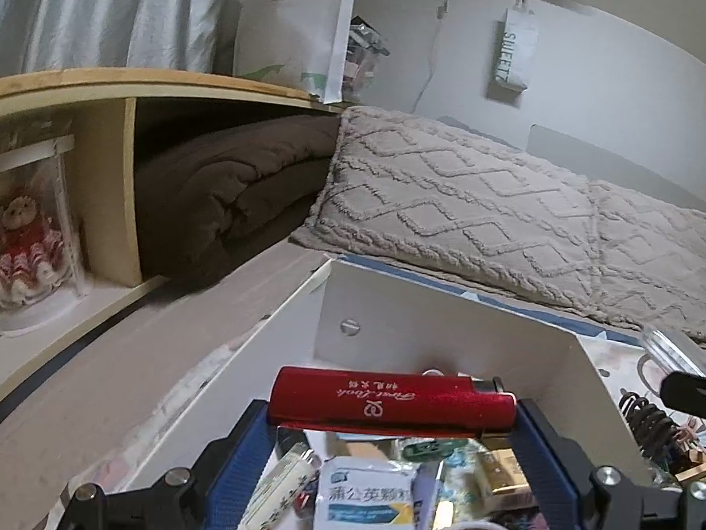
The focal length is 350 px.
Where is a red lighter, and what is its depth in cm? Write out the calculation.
Location: (393, 401)
Edges: (390, 436), (394, 373)
Apparent size = sqrt((394 - 390)**2 + (436 - 373)**2) = 63 px
Actual size ~ 2.0 cm
Depth = focal length * actual size / apparent size = 350 * 2.0 / 63 = 11.1 cm
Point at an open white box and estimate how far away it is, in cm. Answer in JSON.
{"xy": [450, 331], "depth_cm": 33.9}
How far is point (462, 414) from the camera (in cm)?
10.3
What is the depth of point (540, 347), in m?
0.328
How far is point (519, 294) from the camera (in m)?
0.679
